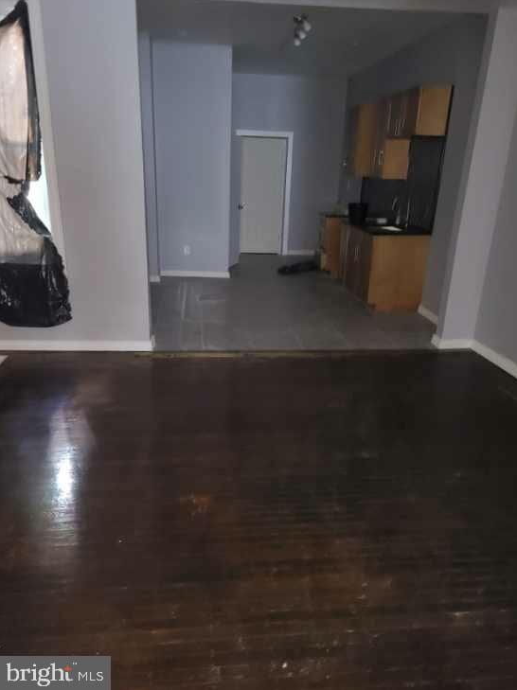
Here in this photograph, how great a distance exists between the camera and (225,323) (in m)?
4.71

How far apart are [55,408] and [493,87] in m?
3.79

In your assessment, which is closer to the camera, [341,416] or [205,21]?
[341,416]

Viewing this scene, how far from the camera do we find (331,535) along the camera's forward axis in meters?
2.10

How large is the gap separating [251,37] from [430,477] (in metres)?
4.86

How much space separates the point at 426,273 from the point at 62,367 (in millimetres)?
3607

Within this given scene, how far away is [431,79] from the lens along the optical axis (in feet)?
16.2

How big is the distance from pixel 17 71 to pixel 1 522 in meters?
2.82

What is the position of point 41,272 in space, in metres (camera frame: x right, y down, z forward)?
(-1.58, -0.53, 3.61)

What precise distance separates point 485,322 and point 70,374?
3.31 metres

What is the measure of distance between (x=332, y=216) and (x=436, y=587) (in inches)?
226

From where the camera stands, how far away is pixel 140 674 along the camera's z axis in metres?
1.50

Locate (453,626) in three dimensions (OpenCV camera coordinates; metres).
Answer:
(0.67, 0.96, 1.70)

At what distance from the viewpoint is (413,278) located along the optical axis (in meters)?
5.20

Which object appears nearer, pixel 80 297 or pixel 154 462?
pixel 154 462

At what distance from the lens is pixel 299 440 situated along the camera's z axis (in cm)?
282

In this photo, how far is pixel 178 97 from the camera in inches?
230

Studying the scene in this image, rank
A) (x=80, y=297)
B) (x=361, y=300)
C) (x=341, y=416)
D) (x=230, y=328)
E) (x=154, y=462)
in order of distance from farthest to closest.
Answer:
(x=361, y=300) > (x=230, y=328) > (x=80, y=297) > (x=341, y=416) > (x=154, y=462)

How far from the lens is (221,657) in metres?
1.57

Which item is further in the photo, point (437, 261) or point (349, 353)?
point (437, 261)

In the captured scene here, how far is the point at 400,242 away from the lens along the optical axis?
5.04 m

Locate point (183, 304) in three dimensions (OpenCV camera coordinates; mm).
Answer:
(-791, -428, 5219)

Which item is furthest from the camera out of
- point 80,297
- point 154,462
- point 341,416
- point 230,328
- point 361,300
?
point 361,300
